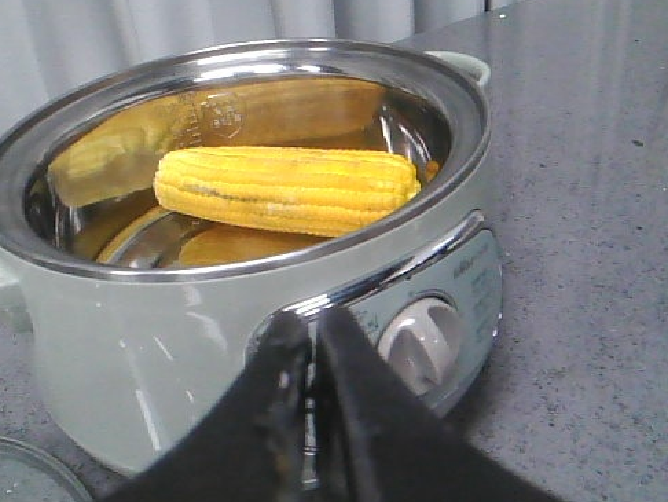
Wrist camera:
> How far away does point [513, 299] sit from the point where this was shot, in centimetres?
41.2 centimetres
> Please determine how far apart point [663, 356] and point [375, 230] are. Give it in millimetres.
208 millimetres
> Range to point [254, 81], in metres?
0.407 metres
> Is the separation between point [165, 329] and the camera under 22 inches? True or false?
True
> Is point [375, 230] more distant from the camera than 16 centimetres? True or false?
True
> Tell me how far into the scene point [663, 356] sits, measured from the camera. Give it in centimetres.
36.6 centimetres
